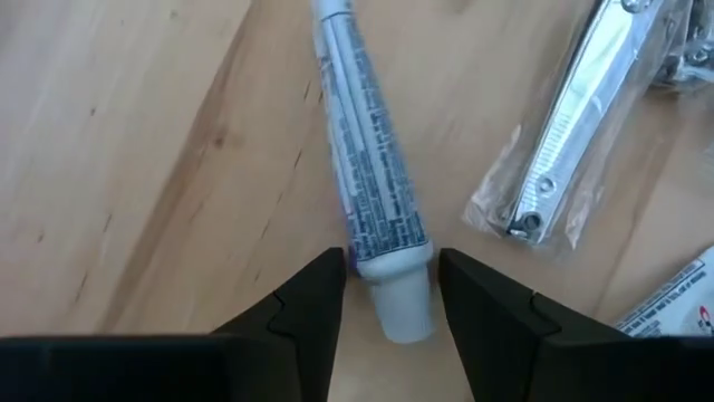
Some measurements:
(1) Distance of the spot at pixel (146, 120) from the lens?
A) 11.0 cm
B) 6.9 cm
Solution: A
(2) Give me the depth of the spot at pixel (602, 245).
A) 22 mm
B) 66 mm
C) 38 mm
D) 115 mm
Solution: D
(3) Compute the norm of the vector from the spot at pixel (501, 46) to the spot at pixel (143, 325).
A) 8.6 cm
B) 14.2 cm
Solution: B
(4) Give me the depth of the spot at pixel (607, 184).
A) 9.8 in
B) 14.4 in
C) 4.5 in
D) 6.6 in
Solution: C
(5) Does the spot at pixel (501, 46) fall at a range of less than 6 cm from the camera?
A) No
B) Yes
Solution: A
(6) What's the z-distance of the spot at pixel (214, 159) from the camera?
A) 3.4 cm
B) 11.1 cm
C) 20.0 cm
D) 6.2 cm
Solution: B
